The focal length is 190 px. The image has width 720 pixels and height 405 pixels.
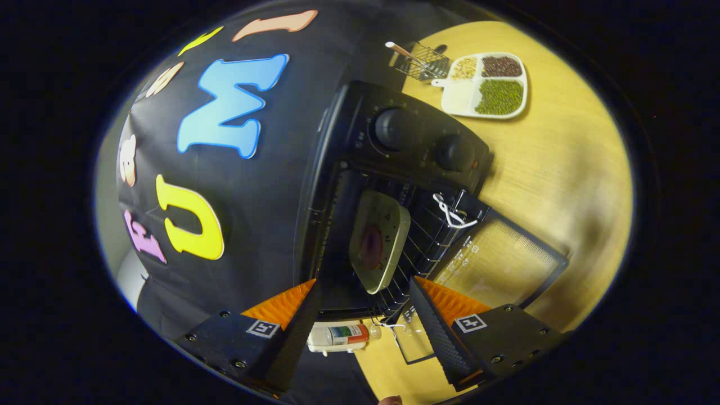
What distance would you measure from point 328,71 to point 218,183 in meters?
0.421

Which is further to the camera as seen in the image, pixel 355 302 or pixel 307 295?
pixel 355 302

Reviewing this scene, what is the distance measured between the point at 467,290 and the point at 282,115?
0.490 m

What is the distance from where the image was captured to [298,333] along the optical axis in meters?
0.076

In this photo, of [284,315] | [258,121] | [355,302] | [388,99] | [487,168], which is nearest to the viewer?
[284,315]

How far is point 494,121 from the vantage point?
0.516 ft

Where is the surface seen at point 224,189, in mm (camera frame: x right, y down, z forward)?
(-367, -50, 372)

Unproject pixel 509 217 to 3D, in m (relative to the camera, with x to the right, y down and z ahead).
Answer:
(0.158, 0.014, 0.145)

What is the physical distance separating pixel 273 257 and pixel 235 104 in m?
0.520

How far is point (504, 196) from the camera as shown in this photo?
0.154 m

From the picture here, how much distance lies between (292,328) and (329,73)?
49.0 centimetres

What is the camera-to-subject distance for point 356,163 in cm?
12.8

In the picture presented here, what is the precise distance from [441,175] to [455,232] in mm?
64

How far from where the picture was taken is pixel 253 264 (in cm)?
51.3

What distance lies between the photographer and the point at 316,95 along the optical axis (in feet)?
1.080

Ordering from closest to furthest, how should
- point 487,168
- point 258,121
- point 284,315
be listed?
1. point 284,315
2. point 487,168
3. point 258,121

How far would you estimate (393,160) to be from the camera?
5.25 inches

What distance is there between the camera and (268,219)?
1.474 feet

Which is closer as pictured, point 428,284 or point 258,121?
point 428,284

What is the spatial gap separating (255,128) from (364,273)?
41.5cm

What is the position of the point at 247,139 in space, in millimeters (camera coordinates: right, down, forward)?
(-271, -178, 335)

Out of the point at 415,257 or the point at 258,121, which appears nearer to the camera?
the point at 415,257

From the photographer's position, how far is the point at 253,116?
31.2 cm
